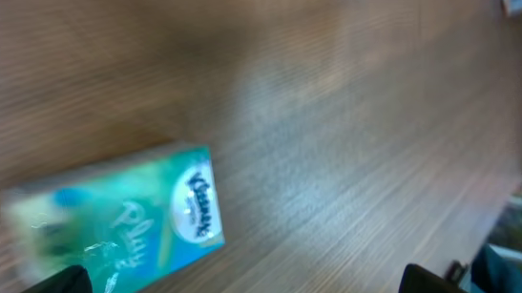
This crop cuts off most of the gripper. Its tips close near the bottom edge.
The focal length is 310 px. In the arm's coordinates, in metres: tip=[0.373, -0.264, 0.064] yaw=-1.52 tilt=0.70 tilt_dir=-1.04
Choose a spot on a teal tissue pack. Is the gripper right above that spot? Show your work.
Teal tissue pack: pixel (118, 218)
Spot straight below the gripper: (179, 236)
Error right in the image ≈ -0.024 m
Error up in the image ≈ 0.013 m
Image right, in the arm's axes = (cos(yaw), sin(yaw)) = (cos(-1.52), sin(-1.52)) = (0.051, -0.999)
Image up, in the arm's axes = (-sin(yaw), cos(yaw)) = (0.999, 0.051)
Move = error right × image right + error up × image up = -0.024 × (0.051, -0.999) + 0.013 × (0.999, 0.051) = (0.012, 0.025) m
Goal = tip + move = (0.373, -0.264) + (0.012, 0.025) = (0.385, -0.239) m
Distance to move = √(0.012² + 0.025²) = 0.028 m
Lined up (within 0.02 m)? 0.028 ≥ 0.02, so no
